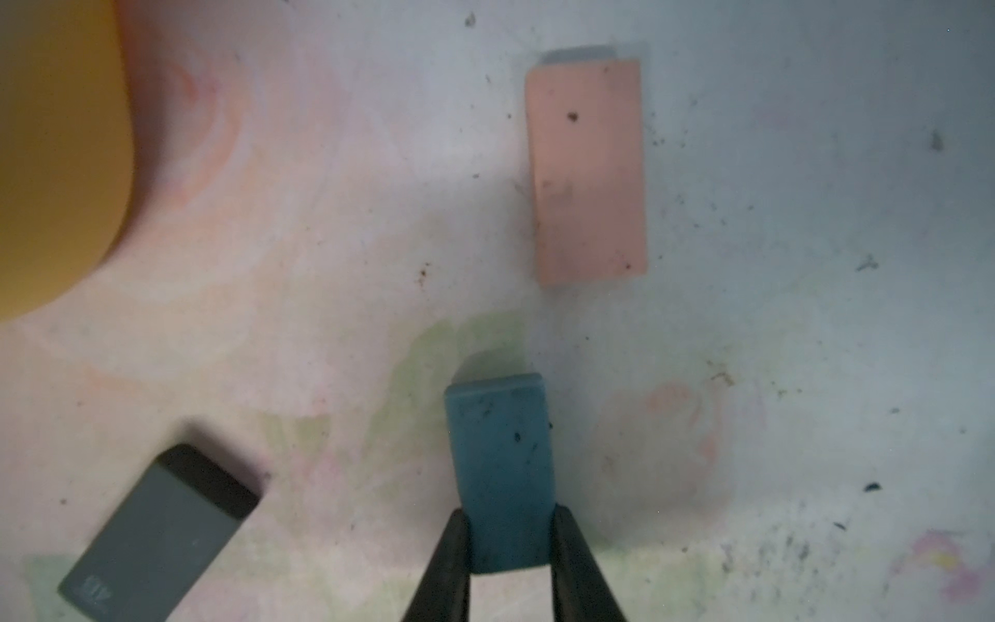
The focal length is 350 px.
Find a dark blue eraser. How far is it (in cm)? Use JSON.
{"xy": [184, 508], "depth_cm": 8.6}
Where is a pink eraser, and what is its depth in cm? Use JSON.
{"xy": [582, 98], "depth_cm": 7.7}
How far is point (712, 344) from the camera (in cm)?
9.4
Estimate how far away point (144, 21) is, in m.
0.08
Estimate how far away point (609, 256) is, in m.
0.08
